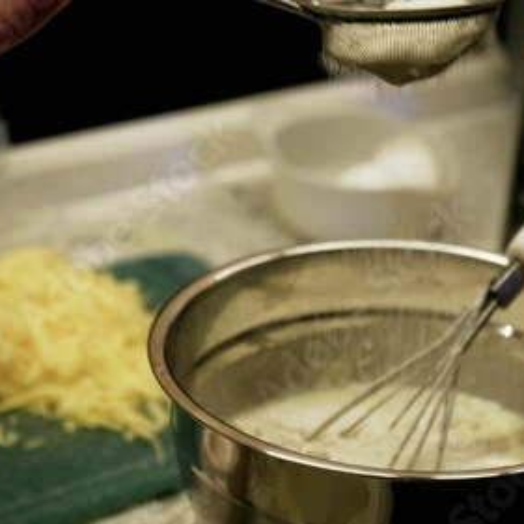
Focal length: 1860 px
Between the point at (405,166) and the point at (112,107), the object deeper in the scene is the point at (112,107).
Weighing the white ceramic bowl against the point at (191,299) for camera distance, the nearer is the point at (191,299).
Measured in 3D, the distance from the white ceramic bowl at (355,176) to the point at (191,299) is 342 millimetres.
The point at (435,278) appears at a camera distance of 788 millimetres.
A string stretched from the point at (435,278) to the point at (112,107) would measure 537 millimetres.
